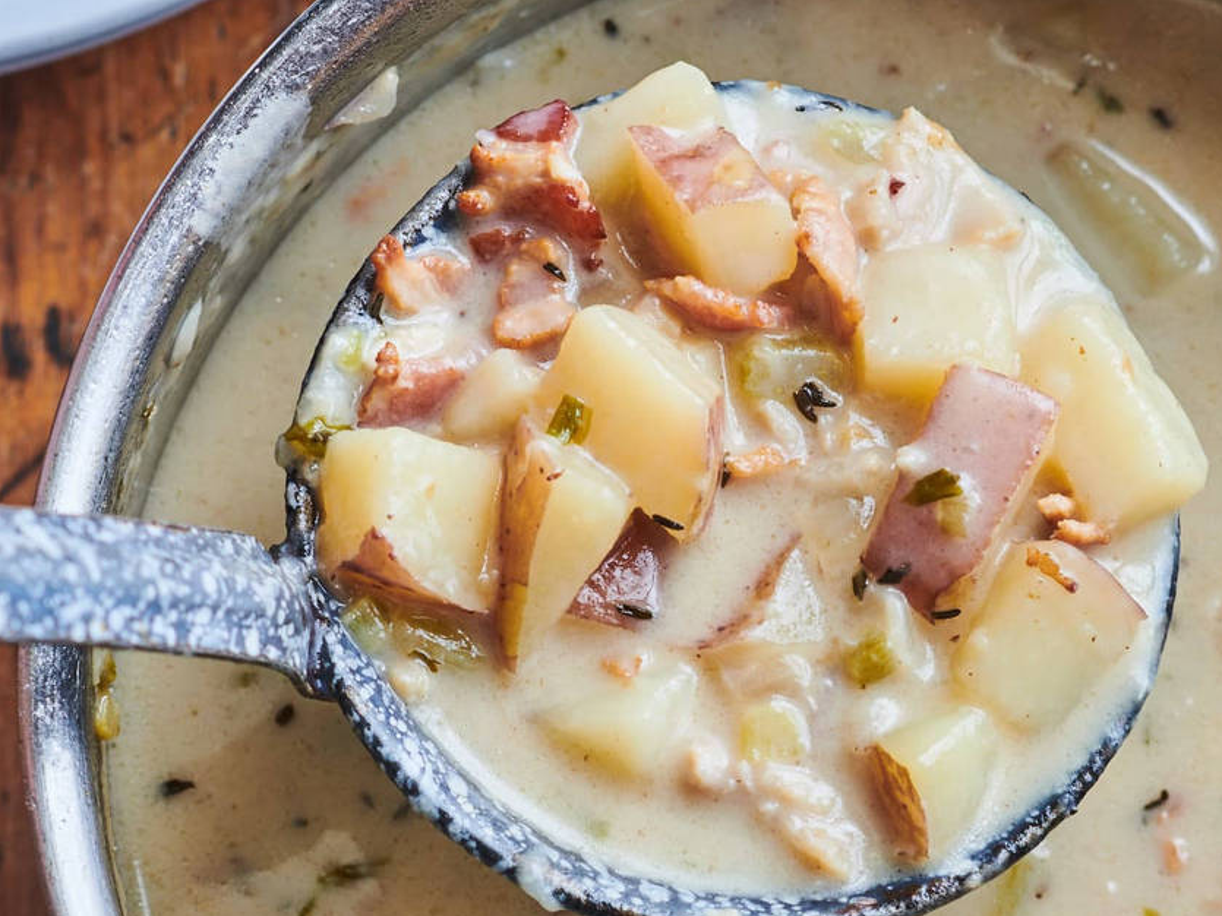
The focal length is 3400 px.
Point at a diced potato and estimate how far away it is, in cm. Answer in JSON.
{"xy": [549, 534], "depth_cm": 30.1}
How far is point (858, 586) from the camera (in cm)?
31.5
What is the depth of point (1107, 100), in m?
0.346
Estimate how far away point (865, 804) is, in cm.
31.5
